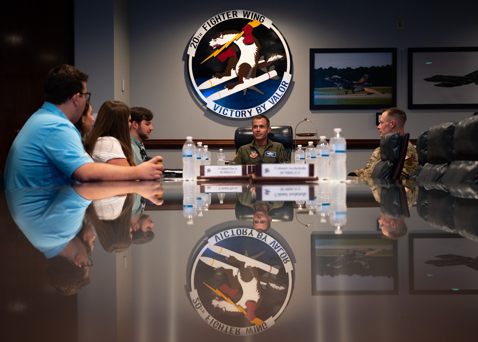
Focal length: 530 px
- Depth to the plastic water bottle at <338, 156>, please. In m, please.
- roughly 2.220 metres
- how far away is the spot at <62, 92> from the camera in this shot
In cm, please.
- roughly 222.3 centimetres
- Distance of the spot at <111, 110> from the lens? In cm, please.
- roughly 261.3 centimetres
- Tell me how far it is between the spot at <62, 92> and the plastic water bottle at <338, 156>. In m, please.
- roughly 1.191 metres
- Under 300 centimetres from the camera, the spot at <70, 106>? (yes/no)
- yes
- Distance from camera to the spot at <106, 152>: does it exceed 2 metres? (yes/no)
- yes
